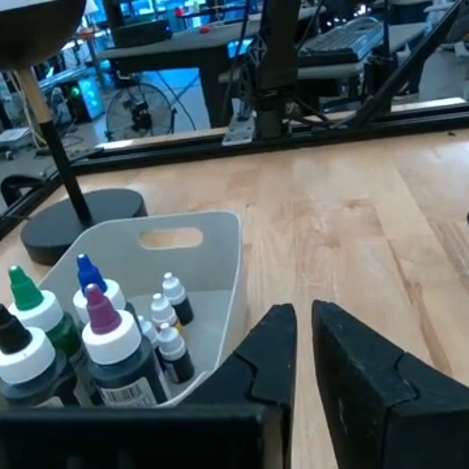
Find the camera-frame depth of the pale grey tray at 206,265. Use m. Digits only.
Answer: 0.379
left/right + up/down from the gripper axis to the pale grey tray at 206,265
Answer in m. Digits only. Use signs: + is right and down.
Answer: [-0.059, 0.095]
